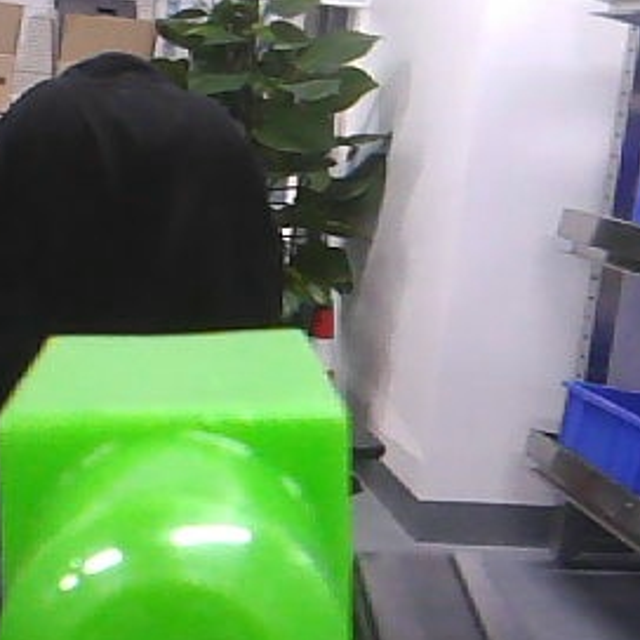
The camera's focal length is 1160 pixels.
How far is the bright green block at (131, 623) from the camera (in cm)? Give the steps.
Actual size ~ 2.6 cm
Endpoints: (1, 623), (349, 623)
Size in the image = 349 - 1 = 348 px
Depth = focal length * actual size / size in the image = 1160 * 2.6 / 348 = 8.7 cm
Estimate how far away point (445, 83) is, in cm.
282.5
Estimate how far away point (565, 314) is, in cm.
275.5
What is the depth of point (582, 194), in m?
2.710
